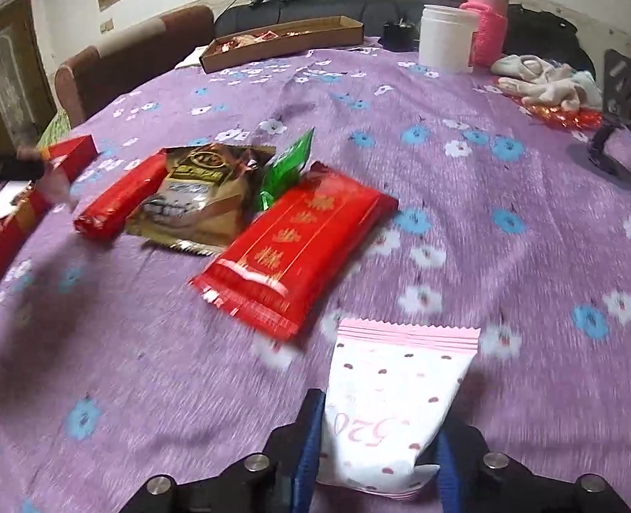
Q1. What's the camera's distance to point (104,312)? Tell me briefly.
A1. About 6.7 inches from the camera.

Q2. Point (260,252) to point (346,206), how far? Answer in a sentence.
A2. It comes to 2.0 inches.

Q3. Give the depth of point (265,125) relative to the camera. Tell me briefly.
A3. Somewhere near 11.8 inches.

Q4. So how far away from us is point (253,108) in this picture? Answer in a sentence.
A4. The camera is 13.7 inches from point (253,108).

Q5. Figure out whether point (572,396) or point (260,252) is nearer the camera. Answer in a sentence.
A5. That would be point (572,396).

